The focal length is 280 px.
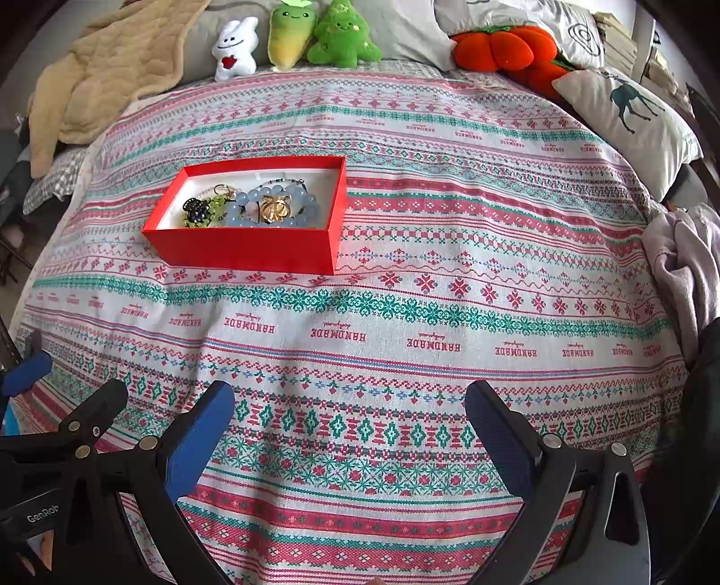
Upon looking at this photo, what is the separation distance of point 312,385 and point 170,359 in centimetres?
12.9

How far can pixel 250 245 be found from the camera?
0.21 meters

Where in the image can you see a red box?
(243, 250)

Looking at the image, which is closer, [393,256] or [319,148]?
[393,256]

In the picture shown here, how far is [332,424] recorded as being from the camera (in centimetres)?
17.3

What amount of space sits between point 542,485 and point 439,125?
1.405ft

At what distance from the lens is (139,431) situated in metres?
0.16

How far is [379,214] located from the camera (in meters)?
0.27

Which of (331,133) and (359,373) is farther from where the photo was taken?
(331,133)

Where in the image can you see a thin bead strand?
(276, 182)

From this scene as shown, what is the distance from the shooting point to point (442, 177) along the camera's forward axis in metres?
0.28

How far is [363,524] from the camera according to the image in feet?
0.44

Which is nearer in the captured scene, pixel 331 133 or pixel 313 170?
pixel 313 170

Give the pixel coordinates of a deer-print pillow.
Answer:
[630, 117]

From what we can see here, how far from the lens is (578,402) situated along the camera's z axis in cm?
16.6

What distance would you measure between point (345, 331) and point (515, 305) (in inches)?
5.99

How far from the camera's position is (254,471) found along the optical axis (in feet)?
0.52

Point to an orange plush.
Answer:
(508,47)

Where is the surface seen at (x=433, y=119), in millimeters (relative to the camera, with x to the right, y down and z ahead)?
(121, -275, 333)

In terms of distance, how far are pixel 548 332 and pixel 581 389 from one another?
6.3 centimetres

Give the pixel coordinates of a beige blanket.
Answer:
(99, 72)

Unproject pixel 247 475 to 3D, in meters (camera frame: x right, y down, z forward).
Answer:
(-0.073, 0.120, 0.156)

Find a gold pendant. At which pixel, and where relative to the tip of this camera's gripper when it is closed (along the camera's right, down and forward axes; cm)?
(276,207), offset (-6.6, -11.8, 9.1)
